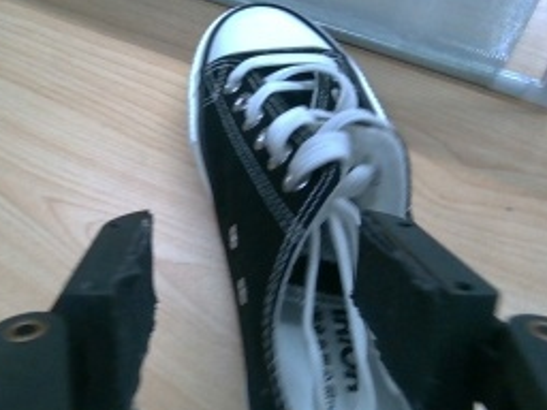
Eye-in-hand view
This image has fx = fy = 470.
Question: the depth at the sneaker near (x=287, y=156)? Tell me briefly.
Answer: 6.3 inches from the camera.

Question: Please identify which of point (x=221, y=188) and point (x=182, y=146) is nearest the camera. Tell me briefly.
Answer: Going with point (x=221, y=188).

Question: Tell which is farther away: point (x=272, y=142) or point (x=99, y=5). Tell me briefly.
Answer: Point (x=99, y=5) is further away.

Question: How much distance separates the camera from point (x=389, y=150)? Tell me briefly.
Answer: Approximately 6.0 inches.

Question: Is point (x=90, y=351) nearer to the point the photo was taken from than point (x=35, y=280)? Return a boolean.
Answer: True

